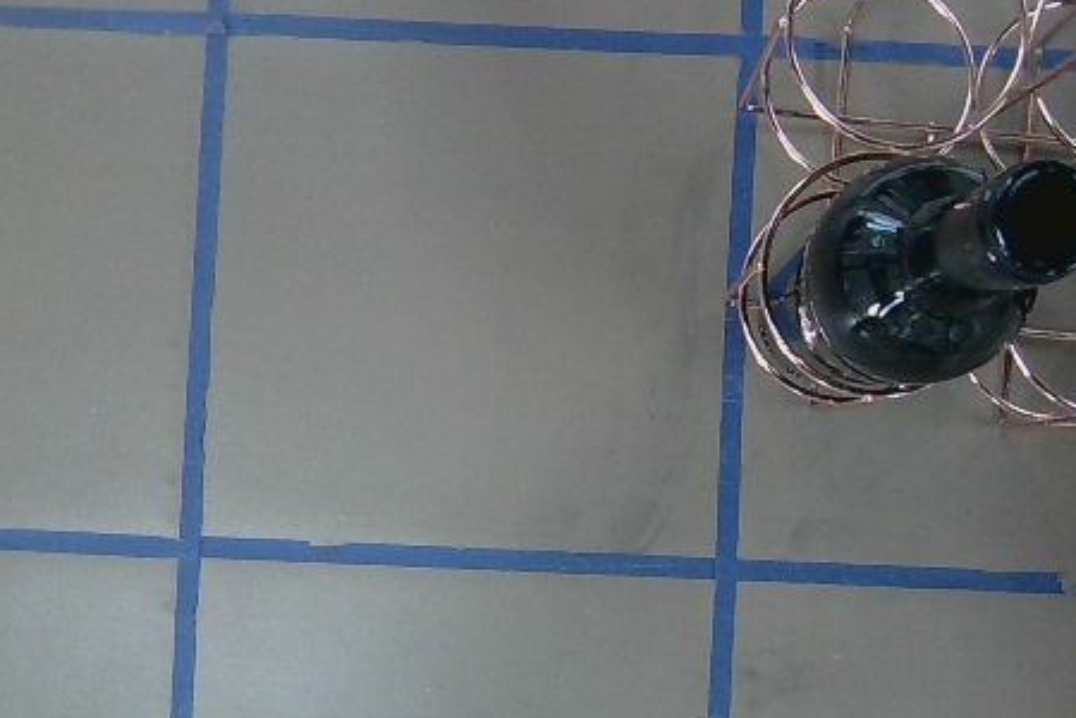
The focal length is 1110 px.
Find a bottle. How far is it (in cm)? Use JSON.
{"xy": [926, 262], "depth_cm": 30.5}
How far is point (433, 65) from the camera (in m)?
0.50
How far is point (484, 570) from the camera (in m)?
0.50
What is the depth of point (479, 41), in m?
0.50
